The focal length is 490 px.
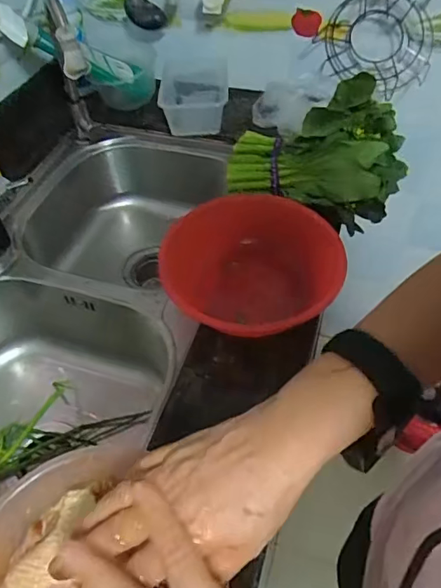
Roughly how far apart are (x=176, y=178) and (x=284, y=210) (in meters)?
0.383

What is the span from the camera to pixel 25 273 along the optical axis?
27.40 inches

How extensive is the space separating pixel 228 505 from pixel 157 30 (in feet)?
2.985

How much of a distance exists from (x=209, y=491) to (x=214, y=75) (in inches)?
35.97

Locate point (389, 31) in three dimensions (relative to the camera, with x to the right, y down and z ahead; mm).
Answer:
(304, -473, 846)

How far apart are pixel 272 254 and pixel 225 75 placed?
0.589 metres

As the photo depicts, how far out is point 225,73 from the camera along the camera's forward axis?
3.339 feet

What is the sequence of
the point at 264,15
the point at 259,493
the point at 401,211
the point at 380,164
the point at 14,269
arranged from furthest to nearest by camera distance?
the point at 401,211, the point at 264,15, the point at 14,269, the point at 380,164, the point at 259,493

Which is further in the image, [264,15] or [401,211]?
[401,211]

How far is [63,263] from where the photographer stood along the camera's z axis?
1.003m

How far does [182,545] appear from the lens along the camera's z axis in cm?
27.5

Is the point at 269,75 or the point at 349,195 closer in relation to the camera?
the point at 349,195

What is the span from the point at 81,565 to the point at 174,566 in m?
0.056

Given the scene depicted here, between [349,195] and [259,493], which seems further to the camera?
[349,195]

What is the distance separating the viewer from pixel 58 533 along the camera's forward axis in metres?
0.379

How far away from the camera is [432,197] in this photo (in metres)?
1.084

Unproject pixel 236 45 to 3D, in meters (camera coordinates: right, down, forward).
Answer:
(0.033, -0.511, 0.959)

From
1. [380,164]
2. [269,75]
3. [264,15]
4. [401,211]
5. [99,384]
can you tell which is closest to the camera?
[380,164]

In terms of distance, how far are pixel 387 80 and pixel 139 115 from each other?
469 mm

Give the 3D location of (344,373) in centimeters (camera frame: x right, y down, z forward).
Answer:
(7.7, 4.8, 30.9)

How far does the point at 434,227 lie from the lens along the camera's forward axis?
114.3 cm

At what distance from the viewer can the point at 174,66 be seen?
3.300 feet

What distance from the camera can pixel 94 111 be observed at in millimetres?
896
